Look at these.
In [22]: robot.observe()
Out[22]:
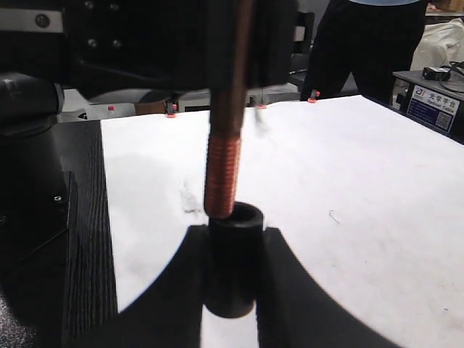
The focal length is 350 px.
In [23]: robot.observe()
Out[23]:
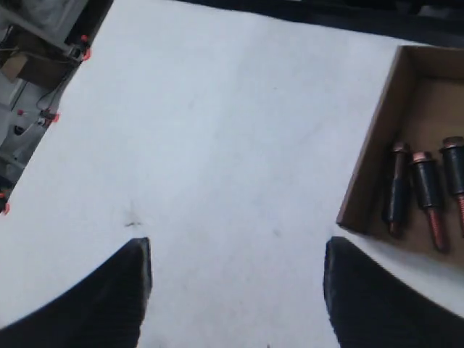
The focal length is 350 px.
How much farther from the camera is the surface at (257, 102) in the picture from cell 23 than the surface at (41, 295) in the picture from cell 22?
8 centimeters
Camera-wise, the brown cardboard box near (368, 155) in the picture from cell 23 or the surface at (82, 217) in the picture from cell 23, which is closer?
The brown cardboard box near (368, 155) in the picture from cell 23
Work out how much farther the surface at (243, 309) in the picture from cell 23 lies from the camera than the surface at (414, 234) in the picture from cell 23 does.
6 centimeters
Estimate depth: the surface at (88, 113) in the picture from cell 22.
237 centimeters
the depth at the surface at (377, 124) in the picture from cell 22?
69 centimeters
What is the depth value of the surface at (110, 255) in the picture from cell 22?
35 centimeters
